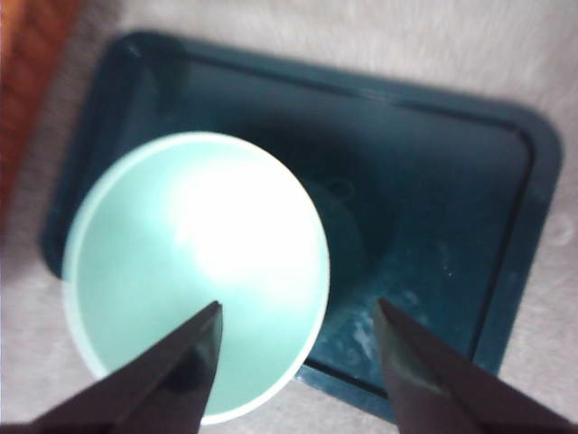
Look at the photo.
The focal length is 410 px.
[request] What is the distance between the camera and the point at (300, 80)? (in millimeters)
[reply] The camera sees the point at (300, 80) at a depth of 224 mm.
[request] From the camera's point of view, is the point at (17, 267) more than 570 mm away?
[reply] nope
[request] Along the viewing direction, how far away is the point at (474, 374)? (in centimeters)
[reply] In camera coordinates, the point at (474, 374) has a depth of 8.0 cm.
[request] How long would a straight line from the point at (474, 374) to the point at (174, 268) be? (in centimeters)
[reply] The straight-line distance between the point at (474, 374) and the point at (174, 268) is 17.6 cm.
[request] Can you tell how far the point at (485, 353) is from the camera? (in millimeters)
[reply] The point at (485, 353) appears at a camera distance of 189 mm.
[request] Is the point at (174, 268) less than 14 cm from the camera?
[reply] nope
